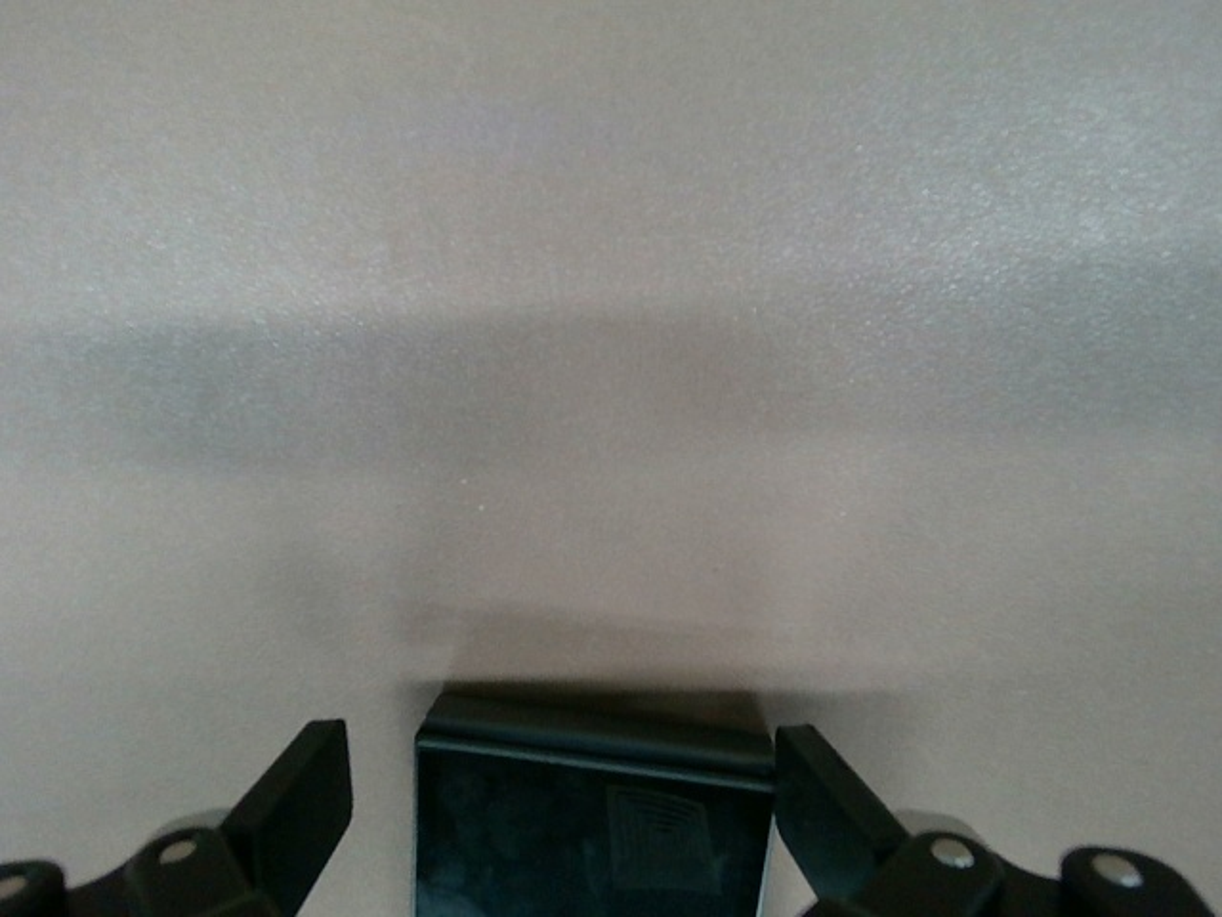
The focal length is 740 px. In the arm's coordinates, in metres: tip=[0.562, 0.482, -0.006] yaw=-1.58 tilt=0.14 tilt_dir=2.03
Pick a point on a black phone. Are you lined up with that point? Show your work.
Black phone: pixel (596, 803)
Where the gripper would land: (567, 730)
Gap right in the picture ≈ 0.009 m
Gap up in the picture ≈ -0.001 m
Picture right, in the arm's axes = (cos(yaw), sin(yaw)) = (cos(-1.58), sin(-1.58)) = (-0.009, -1.000)
Picture up, in the arm's axes = (-sin(yaw), cos(yaw)) = (1.000, -0.009)
Move = gap right * picture right + gap up * picture up = 0.009 * (-0.009, -1.000) + (-0.001) * (1.000, -0.009) = (-0.001, -0.009) m
Target = tip + move = (0.562, 0.482) + (-0.001, -0.009) = (0.561, 0.473) m
Length of the move = sqrt((-0.001)^2 + (-0.009)^2) = 0.009 m
Lined up (within 0.02 m)? 0.009 < 0.02, so yes
